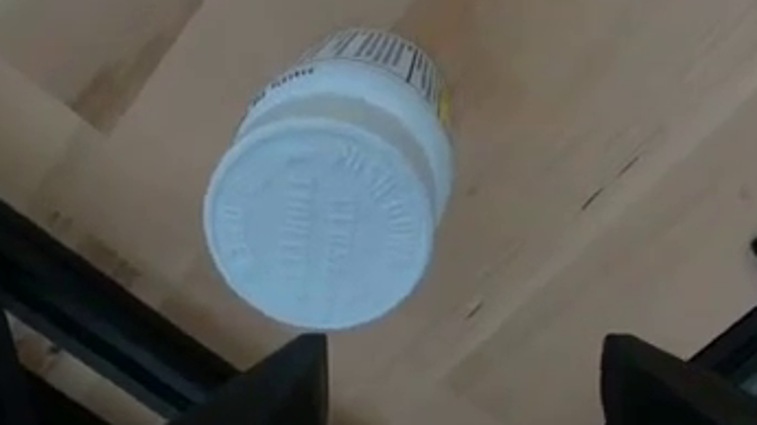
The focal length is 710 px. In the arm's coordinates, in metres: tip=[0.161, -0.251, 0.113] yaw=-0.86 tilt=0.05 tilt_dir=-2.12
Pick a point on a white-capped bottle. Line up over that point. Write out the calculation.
White-capped bottle: pixel (331, 204)
Spot straight below the gripper: (437, 151)
Gap right in the image ≈ -0.024 m
Gap up in the image ≈ 0.013 m (measured in the arm's xy plane; from this camera angle, the point appears below the landing spot)
Image right, in the arm's axes = (cos(yaw), sin(yaw)) = (cos(-0.86), sin(-0.86)) = (0.652, -0.758)
Image up, in the arm's axes = (-sin(yaw), cos(yaw)) = (0.758, 0.652)
Move = gap right × image right + gap up × image up = -0.024 × (0.652, -0.758) + 0.013 × (0.758, 0.652) = (-0.006, 0.027) m
New position = tip + move = (0.161, -0.251) + (-0.006, 0.027) = (0.155, -0.224) m
Distance to move = √((-0.006)² + 0.027²) = 0.028 m
Lined up before moving (within 0.02 m)? 0.028 ≥ 0.02, so no
